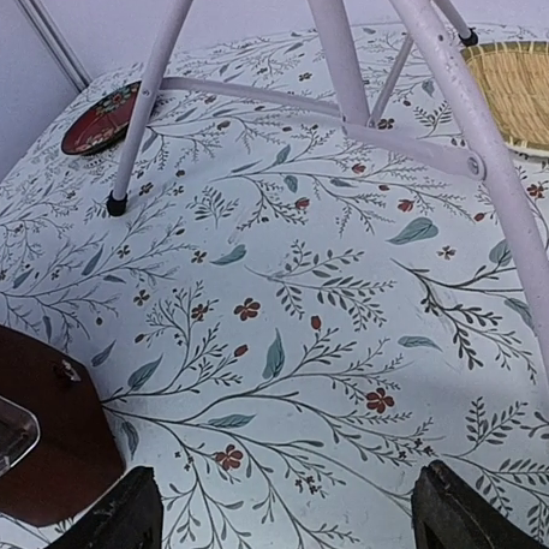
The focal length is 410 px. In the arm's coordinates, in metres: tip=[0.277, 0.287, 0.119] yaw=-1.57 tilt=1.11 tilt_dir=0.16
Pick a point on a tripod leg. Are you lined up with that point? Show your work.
Tripod leg: at (126, 172)
Spot straight below the gripper: (355, 510)
Offset right in the image ≈ -0.154 m
Offset up in the image ≈ 0.253 m
Image right, in the arm's axes = (cos(yaw), sin(yaw)) = (cos(-1.57), sin(-1.57)) = (0.001, -1.000)
Image up, in the arm's axes = (-sin(yaw), cos(yaw)) = (1.000, 0.001)
Move = offset right × image right + offset up × image up = -0.154 × (0.001, -1.000) + 0.253 × (1.000, 0.001) = (0.253, 0.154) m
New position = tip + move = (0.277, 0.287) + (0.253, 0.154) = (0.530, 0.441) m
Distance to move = √(0.253² + 0.154²) = 0.296 m
Lined up (within 0.02 m)? 0.296 ≥ 0.02, so no
